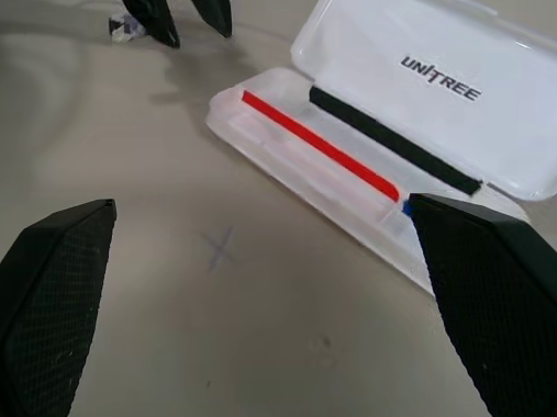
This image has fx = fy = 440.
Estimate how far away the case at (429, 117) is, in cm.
27.7
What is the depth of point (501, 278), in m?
0.068
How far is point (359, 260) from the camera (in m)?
0.241
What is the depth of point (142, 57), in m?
0.357
